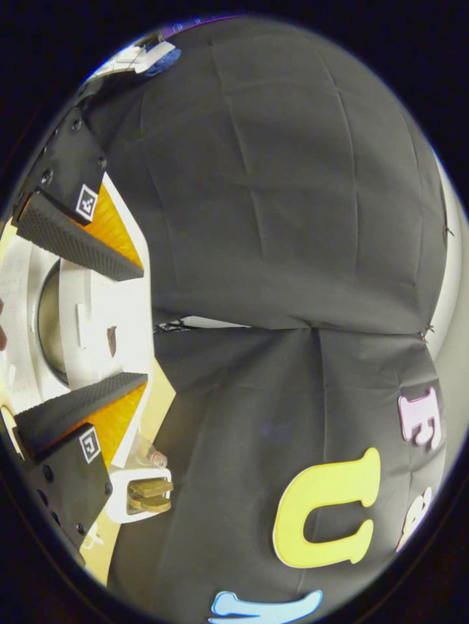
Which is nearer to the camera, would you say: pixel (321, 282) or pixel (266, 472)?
Looks like pixel (266, 472).
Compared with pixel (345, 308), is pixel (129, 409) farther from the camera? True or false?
False
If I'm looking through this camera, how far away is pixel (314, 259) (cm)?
About 50.2 cm.
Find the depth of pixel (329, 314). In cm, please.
Its depth is about 54.9 cm.
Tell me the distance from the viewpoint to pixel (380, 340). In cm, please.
53.2 cm.
